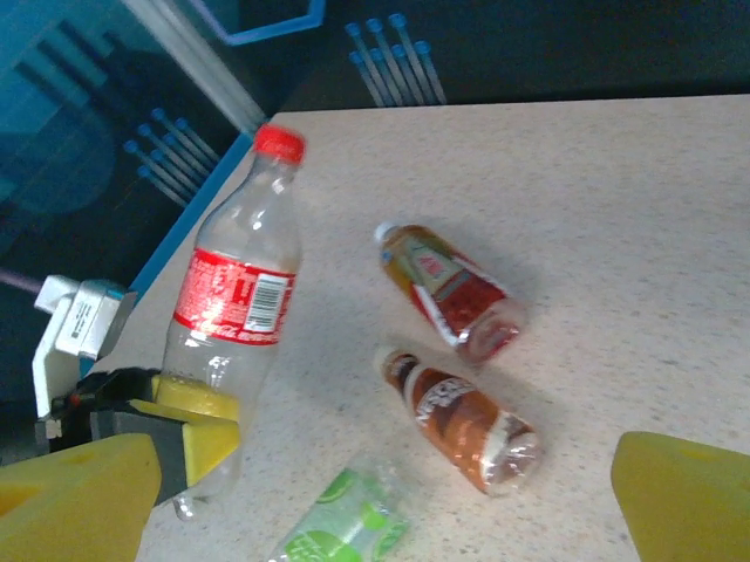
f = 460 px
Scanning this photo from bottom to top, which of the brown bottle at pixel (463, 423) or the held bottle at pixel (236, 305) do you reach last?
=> the held bottle
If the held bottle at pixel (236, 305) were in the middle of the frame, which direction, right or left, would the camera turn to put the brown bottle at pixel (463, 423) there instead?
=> right
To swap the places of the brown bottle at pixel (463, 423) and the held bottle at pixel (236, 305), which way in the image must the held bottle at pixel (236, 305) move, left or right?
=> right
